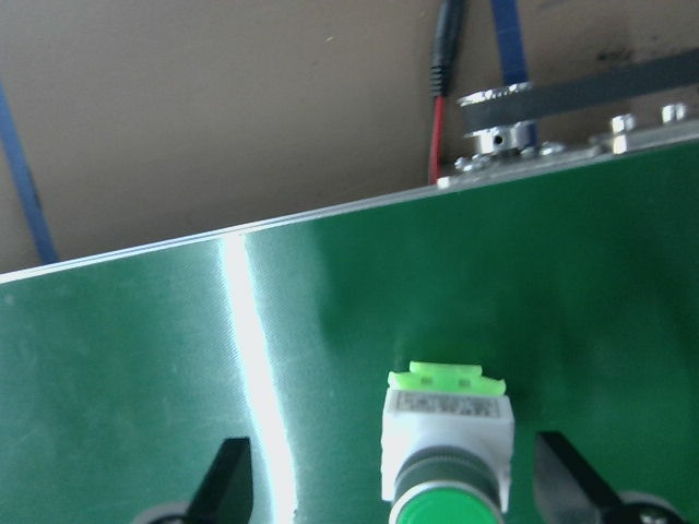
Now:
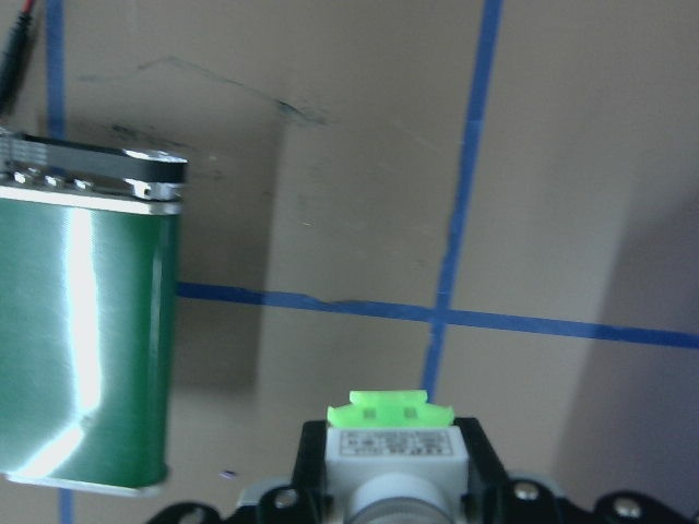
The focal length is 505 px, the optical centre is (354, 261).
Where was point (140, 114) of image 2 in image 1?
[635, 24]
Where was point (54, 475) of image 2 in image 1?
out of view
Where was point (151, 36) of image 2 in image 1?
out of view
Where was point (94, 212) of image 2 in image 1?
out of view
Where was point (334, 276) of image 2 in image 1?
out of view
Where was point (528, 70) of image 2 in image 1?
out of view
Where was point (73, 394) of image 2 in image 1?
out of view
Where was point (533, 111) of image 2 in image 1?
out of view
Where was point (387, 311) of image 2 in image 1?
out of view
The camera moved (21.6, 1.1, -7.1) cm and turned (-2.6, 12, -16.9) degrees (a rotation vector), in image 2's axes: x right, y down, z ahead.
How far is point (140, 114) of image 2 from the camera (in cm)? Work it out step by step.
Match in image 1: (635, 24)
Lens distortion: small
Corrected for the turn = (635, 24) rotated by (2.6, -12, 16.9) degrees = (567, 91)
Disparity in x = 567 - 140 = 427 px
Pixels from centre = 567 - 354 = 213 px
Depth = (focal length × move right - pixels from centre × move ahead) / disparity = (505 × 21.6 - 213 × (-7.1)) / 427 = (10908 - (-1512.3)) / 427 = 12420.3 / 427 = 29.1 cm
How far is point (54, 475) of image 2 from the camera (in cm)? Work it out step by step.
Match in image 1: out of view, so can't triangulate
Depth by eye ≈ 26.6 cm
